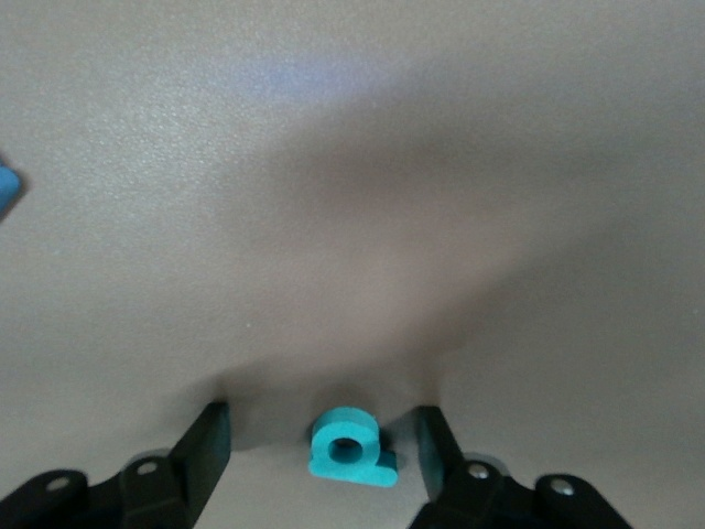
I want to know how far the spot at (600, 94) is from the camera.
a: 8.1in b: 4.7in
b
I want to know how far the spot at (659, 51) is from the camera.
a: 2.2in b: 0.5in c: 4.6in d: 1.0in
c
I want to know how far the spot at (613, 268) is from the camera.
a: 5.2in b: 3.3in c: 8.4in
a
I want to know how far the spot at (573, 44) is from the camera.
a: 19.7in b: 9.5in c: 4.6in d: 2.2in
c
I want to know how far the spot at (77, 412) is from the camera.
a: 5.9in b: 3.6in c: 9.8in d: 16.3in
a
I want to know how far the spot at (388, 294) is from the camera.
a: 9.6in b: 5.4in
b
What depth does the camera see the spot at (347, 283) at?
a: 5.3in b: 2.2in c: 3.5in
a
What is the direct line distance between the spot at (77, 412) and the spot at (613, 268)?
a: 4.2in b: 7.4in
b
